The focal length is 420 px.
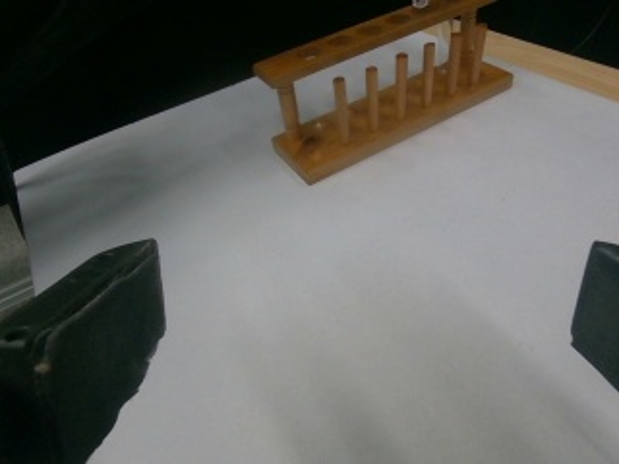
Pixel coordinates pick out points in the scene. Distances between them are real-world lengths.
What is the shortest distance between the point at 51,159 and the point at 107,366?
0.458 meters

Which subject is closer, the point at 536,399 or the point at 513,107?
the point at 536,399

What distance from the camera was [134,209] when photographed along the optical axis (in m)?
0.367

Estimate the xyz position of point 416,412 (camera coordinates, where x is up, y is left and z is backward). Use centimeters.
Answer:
(-9.3, -5.5, -21.4)

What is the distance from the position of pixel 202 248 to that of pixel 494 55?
1.418 feet

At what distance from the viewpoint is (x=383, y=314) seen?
0.843ft

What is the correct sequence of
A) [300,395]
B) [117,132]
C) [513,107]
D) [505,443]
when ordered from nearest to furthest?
[505,443] < [300,395] < [513,107] < [117,132]

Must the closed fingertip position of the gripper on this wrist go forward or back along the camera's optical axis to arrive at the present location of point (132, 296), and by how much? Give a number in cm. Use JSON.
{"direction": "back", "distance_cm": 3.5}

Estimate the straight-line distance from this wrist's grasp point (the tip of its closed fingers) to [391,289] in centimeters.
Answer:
16.4

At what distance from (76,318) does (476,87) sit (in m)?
0.414

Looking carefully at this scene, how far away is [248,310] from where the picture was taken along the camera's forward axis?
27.5cm

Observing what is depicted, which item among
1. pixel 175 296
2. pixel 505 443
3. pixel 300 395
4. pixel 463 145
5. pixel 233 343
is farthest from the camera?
pixel 463 145

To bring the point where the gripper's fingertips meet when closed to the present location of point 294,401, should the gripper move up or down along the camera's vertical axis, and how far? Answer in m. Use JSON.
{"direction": "down", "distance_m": 0.084}

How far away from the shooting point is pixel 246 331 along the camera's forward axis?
0.867ft

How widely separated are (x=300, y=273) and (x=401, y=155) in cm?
14.8

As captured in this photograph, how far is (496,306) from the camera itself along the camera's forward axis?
24.8 cm

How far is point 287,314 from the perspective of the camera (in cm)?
26.8

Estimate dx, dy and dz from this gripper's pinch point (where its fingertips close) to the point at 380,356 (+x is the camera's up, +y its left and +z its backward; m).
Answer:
(-0.063, -0.028, -0.126)

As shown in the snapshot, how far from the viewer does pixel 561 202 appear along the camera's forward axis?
29.9cm

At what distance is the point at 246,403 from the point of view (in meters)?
0.232

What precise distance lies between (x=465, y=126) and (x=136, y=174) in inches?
12.26

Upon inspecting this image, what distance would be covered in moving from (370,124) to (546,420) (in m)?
0.255

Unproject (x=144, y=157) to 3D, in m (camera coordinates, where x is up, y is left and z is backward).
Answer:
(0.074, 0.165, -0.424)

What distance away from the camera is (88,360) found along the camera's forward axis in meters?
0.065

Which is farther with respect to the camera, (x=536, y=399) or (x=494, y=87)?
(x=494, y=87)

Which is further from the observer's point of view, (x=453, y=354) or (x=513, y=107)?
(x=513, y=107)

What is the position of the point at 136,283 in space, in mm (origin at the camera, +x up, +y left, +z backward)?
(-9, 32, -78)
